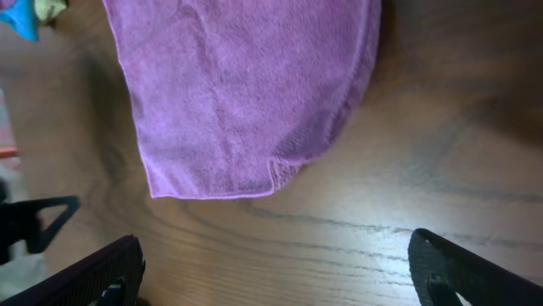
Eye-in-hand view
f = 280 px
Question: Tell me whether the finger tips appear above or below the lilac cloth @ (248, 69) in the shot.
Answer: Below.

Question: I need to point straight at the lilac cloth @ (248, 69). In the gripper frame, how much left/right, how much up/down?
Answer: Left by 0.7 inches / up by 1.6 inches.

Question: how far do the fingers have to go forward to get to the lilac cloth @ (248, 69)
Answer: 5.6 inches.

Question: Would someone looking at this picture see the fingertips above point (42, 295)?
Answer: Yes.

